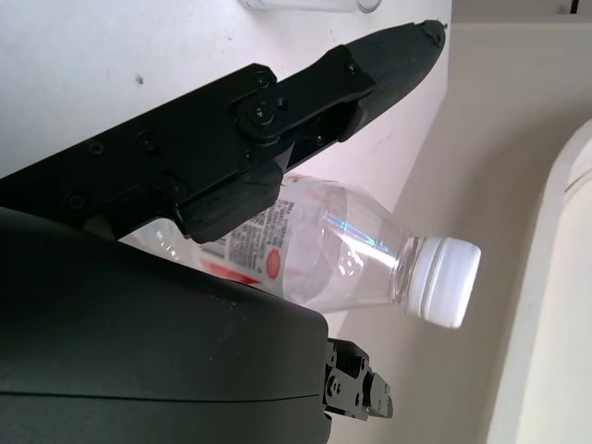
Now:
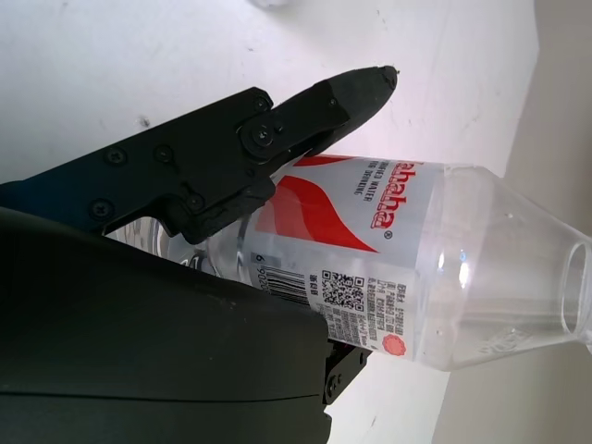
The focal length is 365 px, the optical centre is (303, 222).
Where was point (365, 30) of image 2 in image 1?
[319, 44]
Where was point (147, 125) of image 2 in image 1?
[141, 83]
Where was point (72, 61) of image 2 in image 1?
[95, 17]
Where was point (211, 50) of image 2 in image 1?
[200, 33]
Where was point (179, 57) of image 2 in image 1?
[175, 33]
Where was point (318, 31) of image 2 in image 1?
[283, 36]
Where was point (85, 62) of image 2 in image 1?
[104, 20]
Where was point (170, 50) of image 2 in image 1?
[170, 26]
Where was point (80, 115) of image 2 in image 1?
[92, 62]
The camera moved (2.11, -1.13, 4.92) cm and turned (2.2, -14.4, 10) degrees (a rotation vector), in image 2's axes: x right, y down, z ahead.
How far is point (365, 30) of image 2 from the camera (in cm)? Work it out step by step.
In image 1: (319, 44)
Lens distortion: small
With the camera's turn undone = (319, 44) rotated by (-2.2, 14.4, -10) degrees = (381, 47)
Shift in y = 47 - 30 = 17 px
Pixels from centre = 47 - 222 = -175 px
Depth = (focal length × move down - pixels from centre × move ahead) / shift = (365 × (-1.13) - (-175) × 4.92) / 17 = (-412.45 - (-861)) / 17 = 448.55 / 17 = 26.4 cm
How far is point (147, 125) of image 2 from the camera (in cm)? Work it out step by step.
In image 1: (141, 83)
Lens distortion: small
With the camera's turn undone = (141, 83) rotated by (-2.2, 14.4, -10) degrees = (225, 129)
Shift in x = 225 - 147 = 78 px
Pixels from centre = 225 - 303 = -78 px
Depth = (focal length × move right - pixels from centre × move ahead) / shift = (365 × 2.11 - (-78) × 4.92) / 78 = (770.15 - (-383.76)) / 78 = 1153.91 / 78 = 14.8 cm
